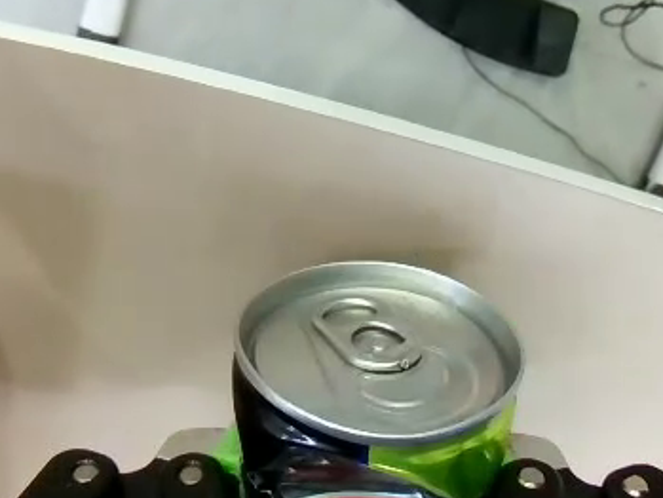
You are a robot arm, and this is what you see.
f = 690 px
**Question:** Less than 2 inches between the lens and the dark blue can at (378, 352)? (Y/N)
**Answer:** N

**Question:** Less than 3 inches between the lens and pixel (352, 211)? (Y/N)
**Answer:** N

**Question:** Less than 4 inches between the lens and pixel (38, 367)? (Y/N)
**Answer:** N

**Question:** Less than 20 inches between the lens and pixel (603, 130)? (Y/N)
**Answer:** N

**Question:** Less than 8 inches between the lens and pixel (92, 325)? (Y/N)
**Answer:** Y

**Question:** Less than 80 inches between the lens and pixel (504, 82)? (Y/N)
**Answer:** Y

